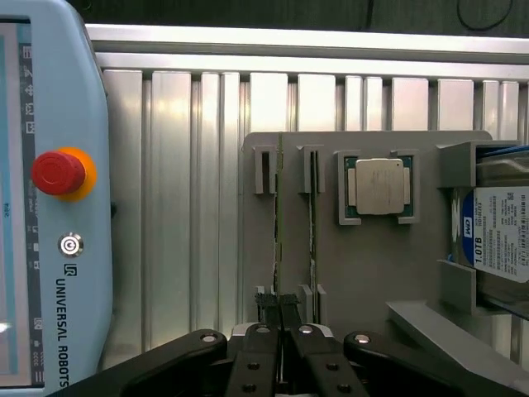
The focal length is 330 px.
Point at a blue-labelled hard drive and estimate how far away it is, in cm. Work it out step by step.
Pixel: (496, 235)
Opposite edges: (490, 149), (490, 303)
Span in the image = 303 − 149 = 154 px
Physical span ≈ 10.7 cm
Distance = focal length × physical span / span in the image = 330 × 10.7 / 154 = 22.9 cm
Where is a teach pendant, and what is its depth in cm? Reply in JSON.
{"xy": [50, 207], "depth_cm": 22.6}
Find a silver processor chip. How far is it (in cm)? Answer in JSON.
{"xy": [379, 186], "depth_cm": 25.1}
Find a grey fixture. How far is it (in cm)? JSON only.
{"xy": [364, 264], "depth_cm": 26.6}
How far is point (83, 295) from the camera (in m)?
0.230
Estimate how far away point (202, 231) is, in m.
0.269
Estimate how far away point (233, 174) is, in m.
0.269
